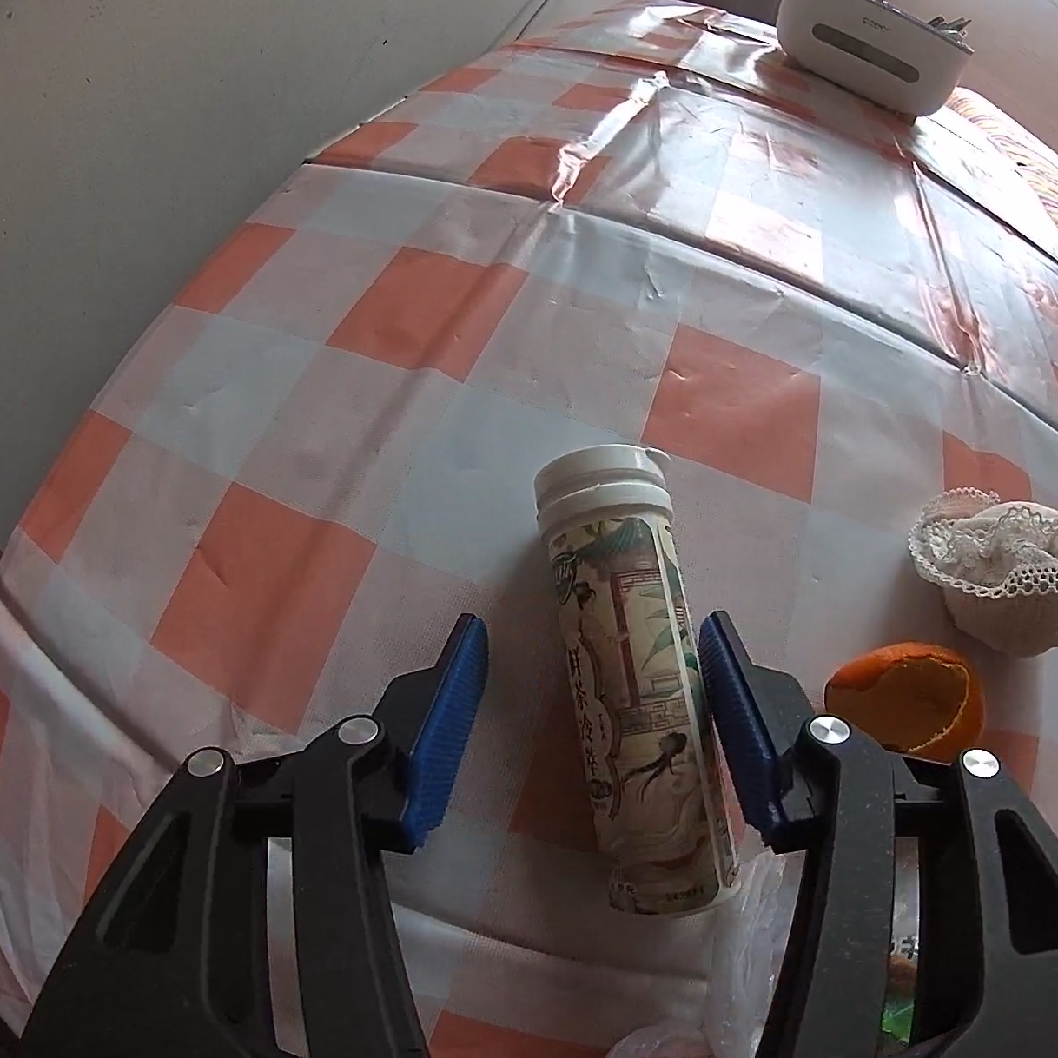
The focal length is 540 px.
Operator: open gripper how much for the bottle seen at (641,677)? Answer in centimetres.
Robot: 2.5 cm
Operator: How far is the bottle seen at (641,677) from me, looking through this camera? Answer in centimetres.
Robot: 9.8 cm
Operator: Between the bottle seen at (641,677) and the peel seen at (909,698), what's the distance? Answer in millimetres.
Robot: 69 mm
